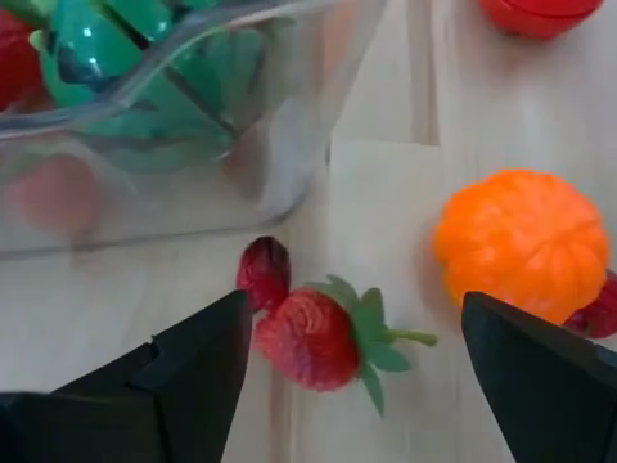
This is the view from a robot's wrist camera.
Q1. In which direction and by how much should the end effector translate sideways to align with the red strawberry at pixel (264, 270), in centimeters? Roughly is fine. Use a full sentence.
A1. The left-right offset of the red strawberry at pixel (264, 270) with respect to the end effector is 3 cm to the left.

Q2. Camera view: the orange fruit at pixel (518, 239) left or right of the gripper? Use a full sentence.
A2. Measured against the claw, the orange fruit at pixel (518, 239) lies right.

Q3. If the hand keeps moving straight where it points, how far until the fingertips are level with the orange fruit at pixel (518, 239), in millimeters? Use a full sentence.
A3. To be level with the orange fruit at pixel (518, 239), the gripper must still advance 16 mm.

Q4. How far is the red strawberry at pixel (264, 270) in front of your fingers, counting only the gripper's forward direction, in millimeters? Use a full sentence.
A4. The axial distance from the jaws to the red strawberry at pixel (264, 270) is 24 mm.

